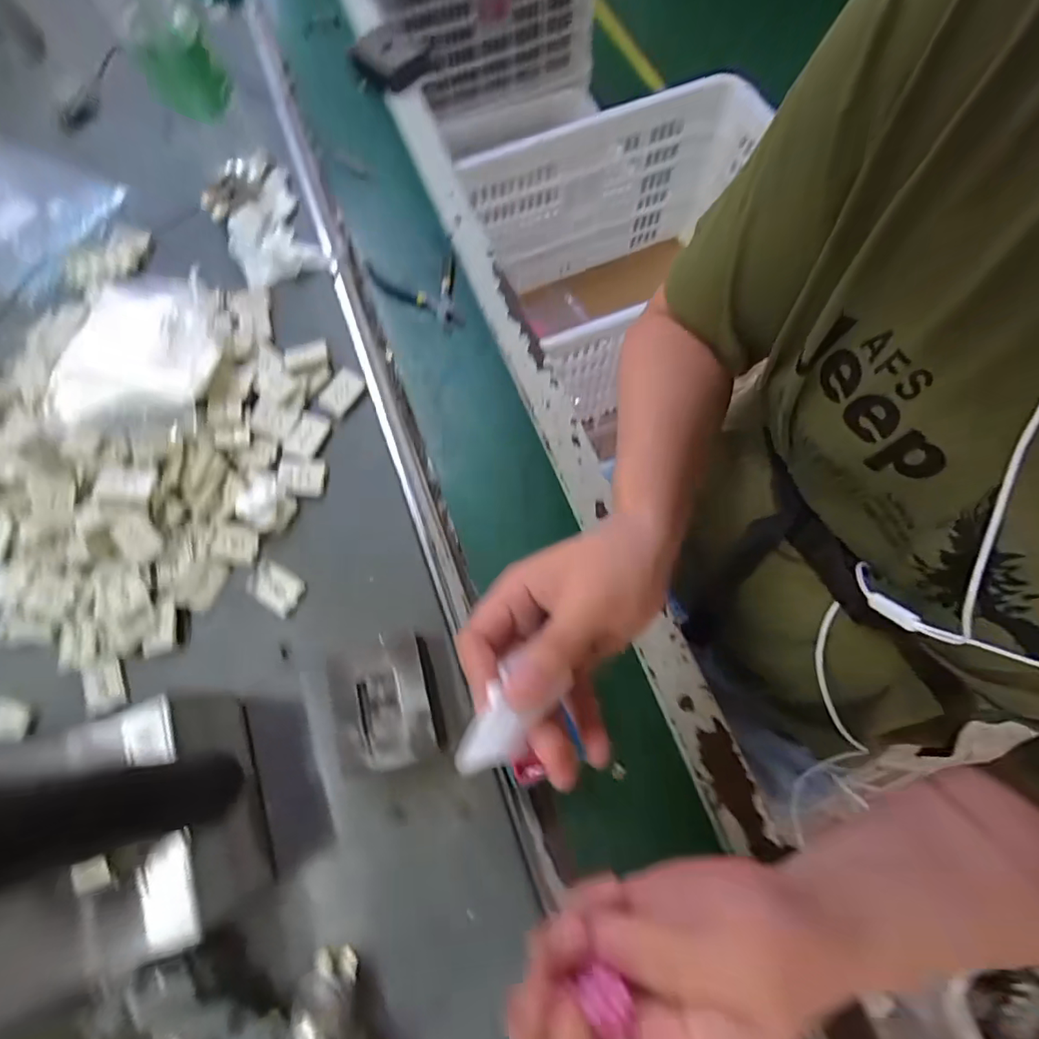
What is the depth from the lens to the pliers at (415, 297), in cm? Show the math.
Opposite edges: (363, 265), (456, 265)
Physical span across the line of sight ≈ 9.5 cm
Apparent span = 456 − 363 = 93 px
Focal length ≈ 510 px
Depth = focal length × physical span ÷ apparent span = 510 × 9.5 ÷ 93 = 52.1 cm
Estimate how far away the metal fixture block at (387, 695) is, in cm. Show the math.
Opposite edges: (374, 644), (401, 770)
Physical span across the line of sight ≈ 9.0 cm
Apparent span = √((401 − 374)² + (770 − 644)²) = 129 px
Depth = focal length × physical span ÷ apparent span = 510 × 9.0 ÷ 129 = 35.6 cm
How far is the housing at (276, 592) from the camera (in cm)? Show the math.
Opposite edges: (251, 572), (299, 604)
Physical span across the line of sight ≈ 4.4 cm
Apparent span = √((299 − 251)² + (604 − 572)²) = 58 px
Depth = focal length × physical span ÷ apparent span = 510 × 4.4 ÷ 58 = 38.7 cm
